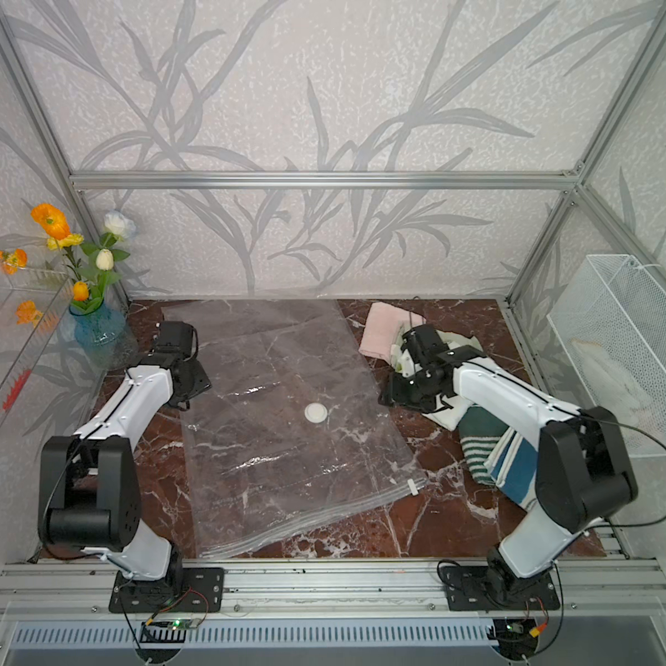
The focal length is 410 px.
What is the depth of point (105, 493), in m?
0.451
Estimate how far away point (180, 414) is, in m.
0.968
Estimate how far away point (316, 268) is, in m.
1.199
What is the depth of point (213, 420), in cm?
97.5
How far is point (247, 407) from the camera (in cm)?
100.0
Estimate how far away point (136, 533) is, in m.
0.493
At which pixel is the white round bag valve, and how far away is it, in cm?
(316, 412), 97.3 cm
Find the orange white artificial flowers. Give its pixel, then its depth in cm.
(90, 265), 92.9 cm
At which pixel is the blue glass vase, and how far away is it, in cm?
(104, 334), 98.9 cm
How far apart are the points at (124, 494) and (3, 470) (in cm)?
50.7
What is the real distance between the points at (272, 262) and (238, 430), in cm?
49.2
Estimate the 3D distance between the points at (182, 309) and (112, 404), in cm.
68.0
